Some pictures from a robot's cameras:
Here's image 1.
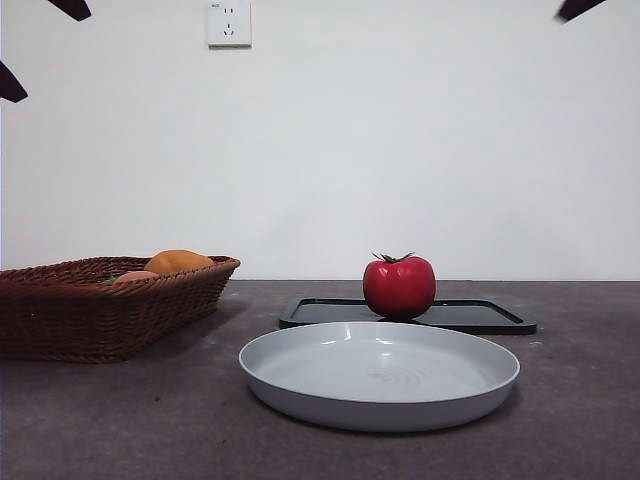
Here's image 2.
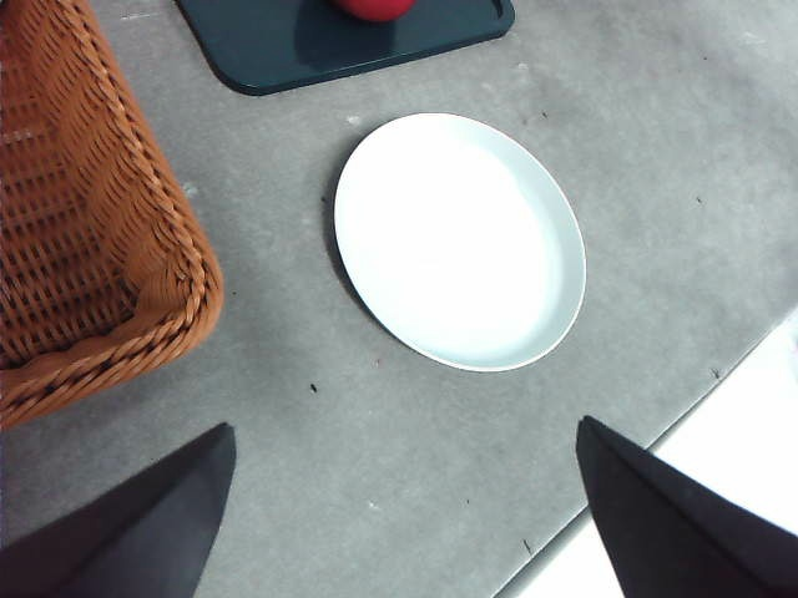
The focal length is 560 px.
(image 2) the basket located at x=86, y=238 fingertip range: 0.25m
